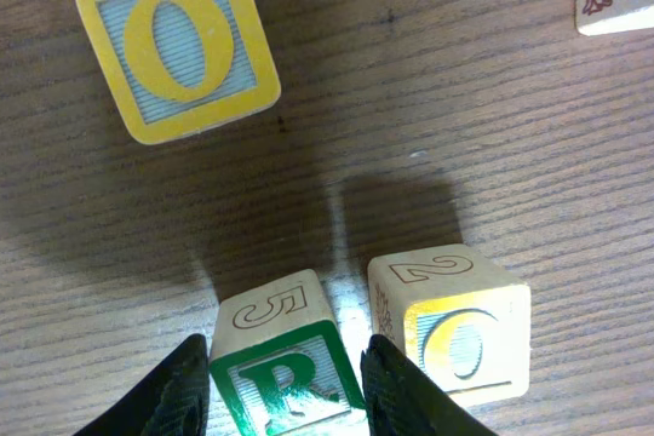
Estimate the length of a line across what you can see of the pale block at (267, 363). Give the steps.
Actual size ≈ 3.0 cm
Opposite edges: (216, 382), (339, 338)
Size in the image = sqrt((339 - 216)^2 + (382 - 338)^2) = 131 px
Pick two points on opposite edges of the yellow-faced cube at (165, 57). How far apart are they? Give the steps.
Actual size ≈ 3.0 cm
Opposite edges: (106, 76), (262, 27)
Size in the image = sqrt((262 - 106)^2 + (76 - 27)^2) = 164 px
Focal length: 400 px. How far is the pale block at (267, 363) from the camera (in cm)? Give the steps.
Distance from the camera = focal length * actual size / size in the image = 400 * 3.0 / 131 = 9.2 cm
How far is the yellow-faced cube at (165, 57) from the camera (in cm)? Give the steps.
Distance from the camera = focal length * actual size / size in the image = 400 * 3.0 / 164 = 7.3 cm
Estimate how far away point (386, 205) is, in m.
0.112
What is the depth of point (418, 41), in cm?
10.2
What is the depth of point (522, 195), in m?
0.114
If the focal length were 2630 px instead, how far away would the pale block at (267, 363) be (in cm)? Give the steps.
Distance from the camera = focal length * actual size / size in the image = 2630 * 3.0 / 131 = 60.2 cm
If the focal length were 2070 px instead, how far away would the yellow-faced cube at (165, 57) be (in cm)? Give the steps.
Distance from the camera = focal length * actual size / size in the image = 2070 * 3.0 / 164 = 37.9 cm
